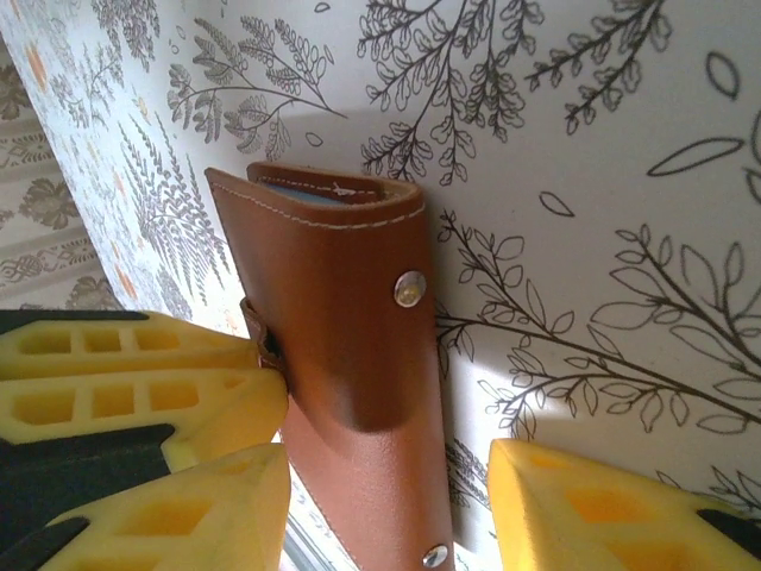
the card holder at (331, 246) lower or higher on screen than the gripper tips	higher
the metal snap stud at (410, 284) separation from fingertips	4 cm
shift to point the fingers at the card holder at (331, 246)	1 cm left / 4 cm up
